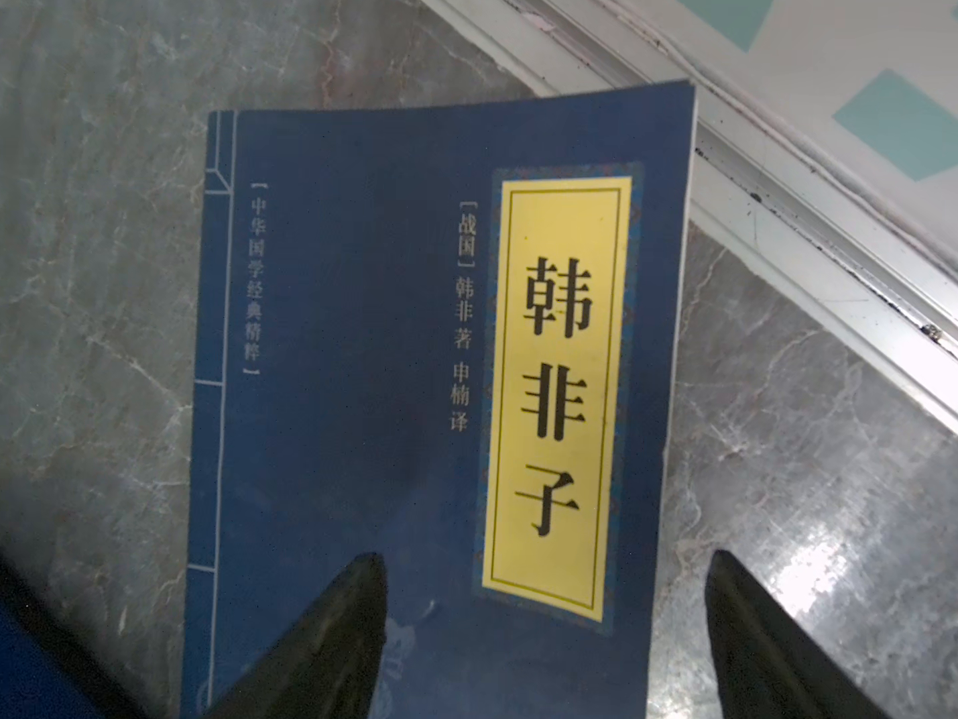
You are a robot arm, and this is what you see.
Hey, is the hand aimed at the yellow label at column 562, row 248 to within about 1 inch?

no

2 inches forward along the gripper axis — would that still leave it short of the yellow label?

no

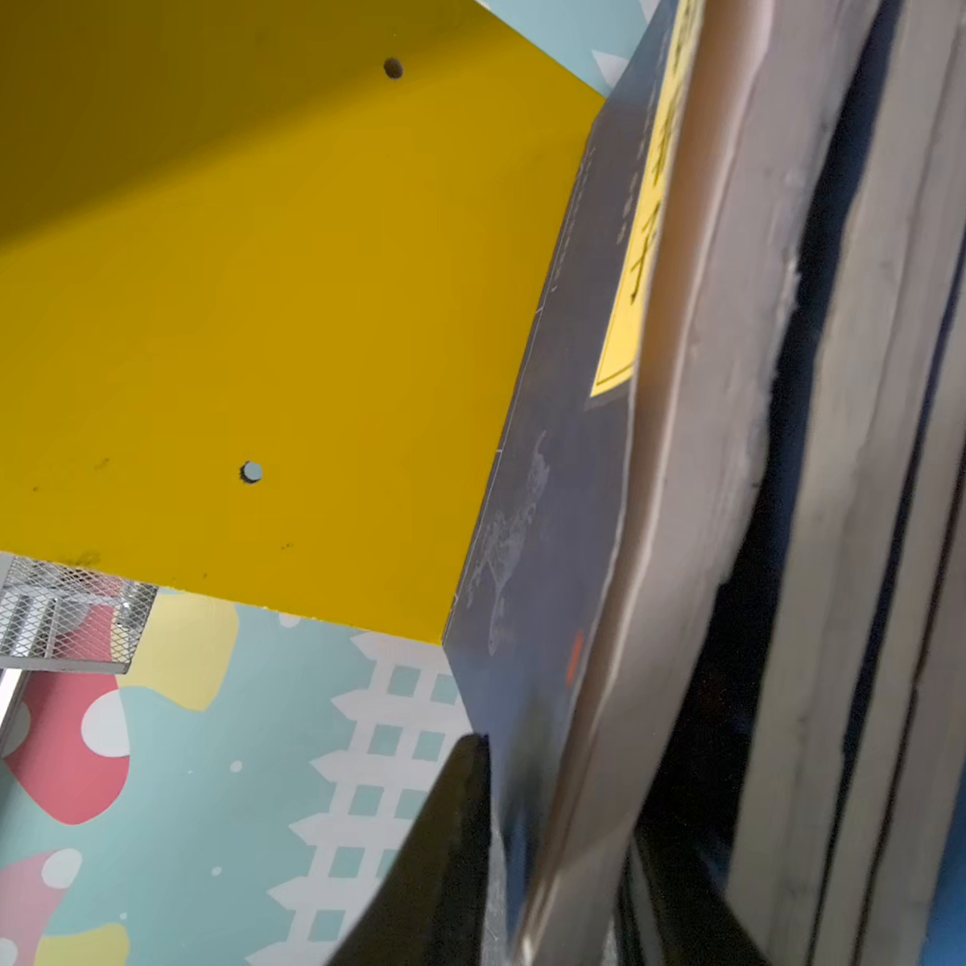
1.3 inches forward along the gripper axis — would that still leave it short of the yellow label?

yes

